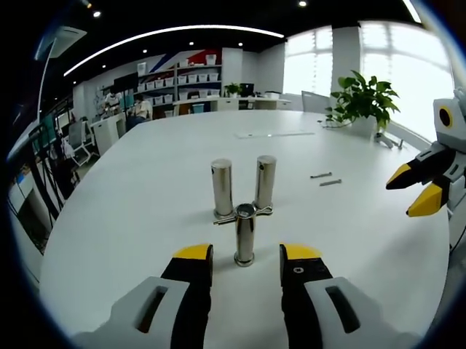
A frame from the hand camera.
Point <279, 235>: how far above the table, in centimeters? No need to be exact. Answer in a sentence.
Measured up from the table, point <279, 235> is at 0 cm.
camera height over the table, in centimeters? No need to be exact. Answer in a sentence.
The lens's height over the table is 13 cm.
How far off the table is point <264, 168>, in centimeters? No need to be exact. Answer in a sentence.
Measured up from the table, point <264, 168> is at 6 cm.
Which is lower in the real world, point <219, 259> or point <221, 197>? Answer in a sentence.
The one that's lower is point <219, 259>.
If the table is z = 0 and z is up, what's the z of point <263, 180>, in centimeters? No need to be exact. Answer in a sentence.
Relative to the table, the height of point <263, 180> is 4 cm.
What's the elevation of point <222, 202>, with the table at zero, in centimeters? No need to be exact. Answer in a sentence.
Relative to the table, the height of point <222, 202> is 2 cm.
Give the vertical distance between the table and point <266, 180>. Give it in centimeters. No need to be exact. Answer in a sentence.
Point <266, 180> is 4 cm above the table.
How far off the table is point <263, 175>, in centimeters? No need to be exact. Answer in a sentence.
Relative to the table, the height of point <263, 175> is 5 cm.
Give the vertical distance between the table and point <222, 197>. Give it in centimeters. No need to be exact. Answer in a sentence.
Relative to the table, the height of point <222, 197> is 3 cm.
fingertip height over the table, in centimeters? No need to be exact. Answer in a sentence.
To bring its tips level with the table, the hand must descend 2 cm.
